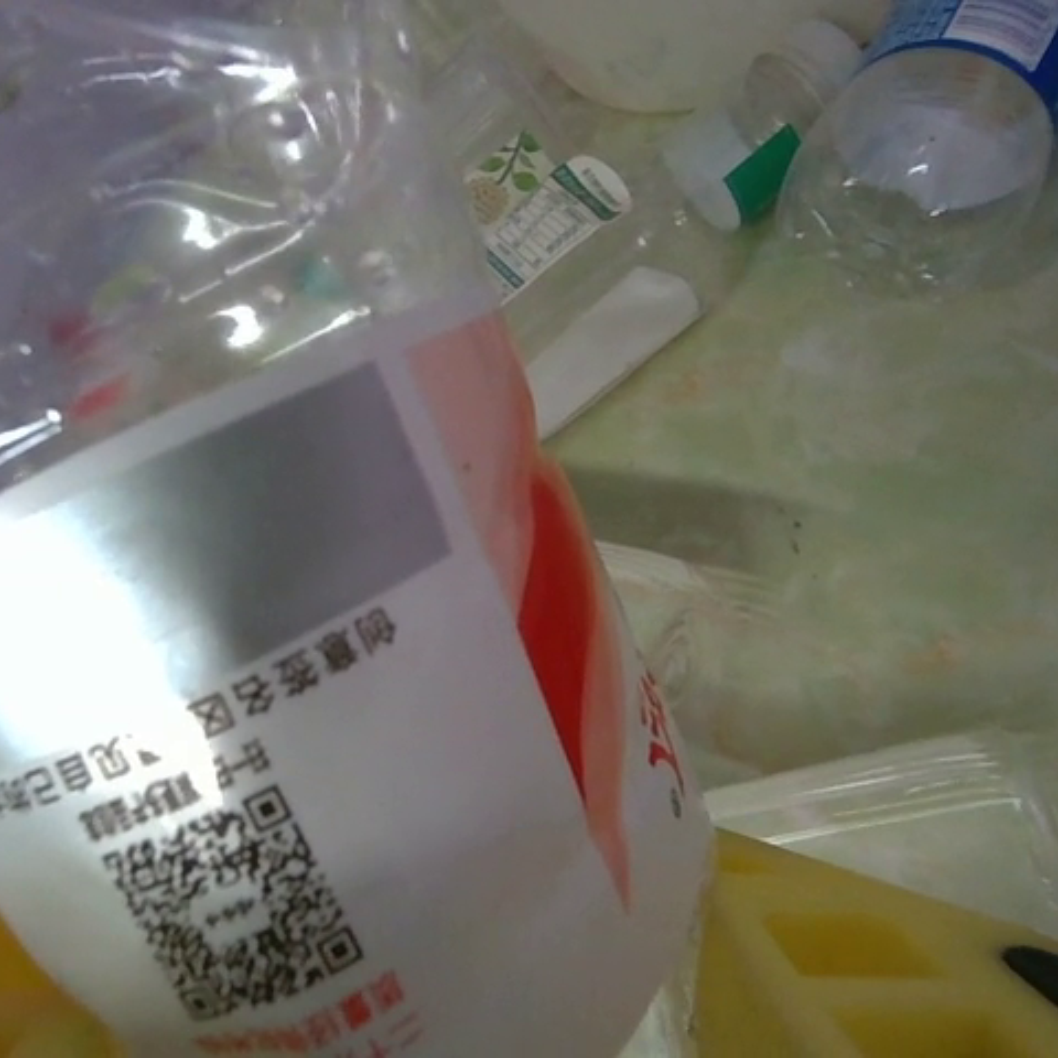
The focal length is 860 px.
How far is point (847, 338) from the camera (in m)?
0.279
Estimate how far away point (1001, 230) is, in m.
0.245
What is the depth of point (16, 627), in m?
0.051
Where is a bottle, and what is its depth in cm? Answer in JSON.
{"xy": [918, 177], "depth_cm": 23.8}
